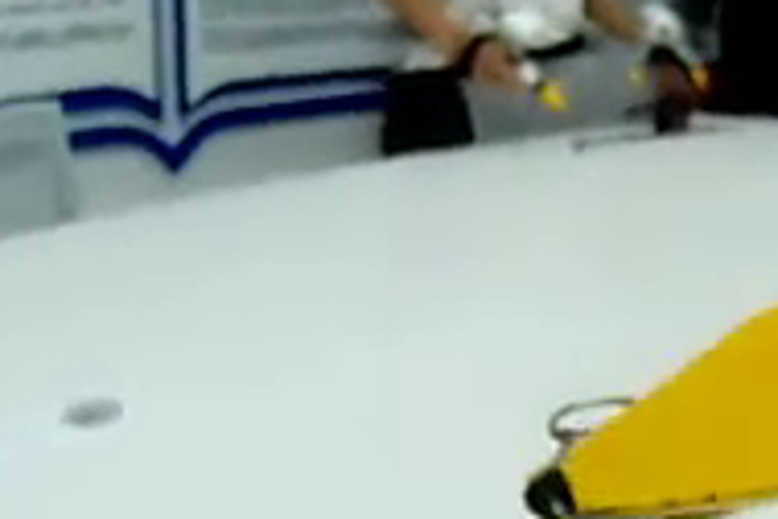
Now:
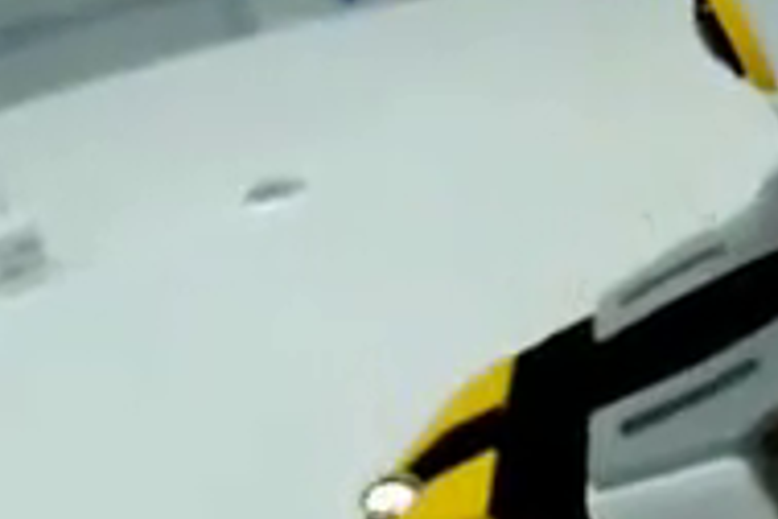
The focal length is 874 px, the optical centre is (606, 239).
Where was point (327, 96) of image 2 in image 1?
[148, 302]
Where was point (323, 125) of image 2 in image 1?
[144, 337]
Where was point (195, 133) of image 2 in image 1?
[18, 336]
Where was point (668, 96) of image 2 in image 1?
[489, 314]
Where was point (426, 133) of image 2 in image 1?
[247, 354]
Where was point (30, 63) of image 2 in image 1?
out of view
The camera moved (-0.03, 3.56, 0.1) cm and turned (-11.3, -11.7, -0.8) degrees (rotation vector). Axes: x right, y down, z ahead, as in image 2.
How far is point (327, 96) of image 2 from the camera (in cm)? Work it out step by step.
In image 1: (148, 302)
Lens distortion: too large to triangulate
Depth by eye: about 73.3 cm
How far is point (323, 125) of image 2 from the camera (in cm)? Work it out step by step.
In image 1: (144, 337)
Lens distortion: too large to triangulate
Depth by eye: about 64.6 cm
